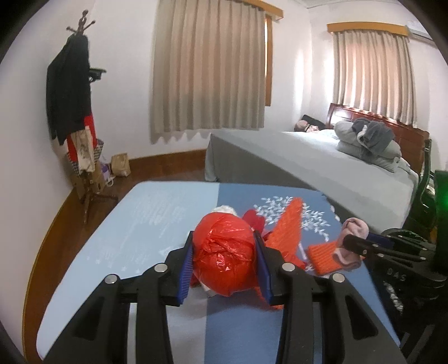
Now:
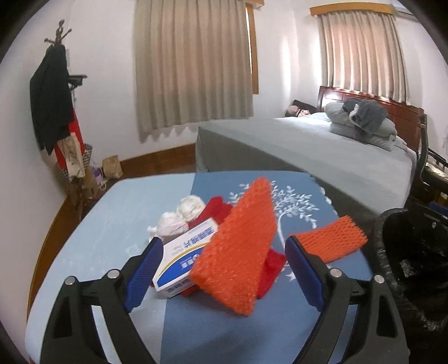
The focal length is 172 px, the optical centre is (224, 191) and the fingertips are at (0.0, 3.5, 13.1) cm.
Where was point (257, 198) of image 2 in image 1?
[292, 216]
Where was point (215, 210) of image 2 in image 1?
[252, 221]
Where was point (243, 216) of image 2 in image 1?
[284, 229]
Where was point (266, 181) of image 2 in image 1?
[301, 200]
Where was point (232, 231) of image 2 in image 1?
[278, 241]
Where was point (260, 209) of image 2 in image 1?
[293, 224]
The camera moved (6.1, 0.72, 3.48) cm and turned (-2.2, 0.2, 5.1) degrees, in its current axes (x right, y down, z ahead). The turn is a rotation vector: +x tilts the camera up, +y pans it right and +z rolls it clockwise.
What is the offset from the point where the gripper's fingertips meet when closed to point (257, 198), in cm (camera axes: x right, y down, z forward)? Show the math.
Same point in image 1: (292, 216)
Lens distortion: too large to triangulate
Depth: about 18.8 cm
Right of the camera: about 3.7 cm
Down from the camera: about 0.9 cm
From the fingertips = (right, down, depth) - fingertips = (3.7, 0.9, 18.8) - (0.0, 3.5, 13.1) = (3.7, -2.6, 5.7) cm
Between the fingers? no
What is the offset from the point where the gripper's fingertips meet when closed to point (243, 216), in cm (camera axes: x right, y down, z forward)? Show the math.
Same point in image 1: (284, 229)
Lens distortion: too large to triangulate
Depth: about 17.1 cm
Right of the camera = (x - centre x) * depth / focal length = (243 - 224) * 17.1 / 172 = 1.9 cm
Down from the camera = (y - centre y) * depth / focal length = (216 - 191) * 17.1 / 172 = 2.5 cm
From the fingertips = (right, down, depth) - fingertips = (1.9, 2.5, 17.1) - (0.0, 3.5, 13.1) = (1.9, -1.0, 4.0) cm
Between the fingers? no
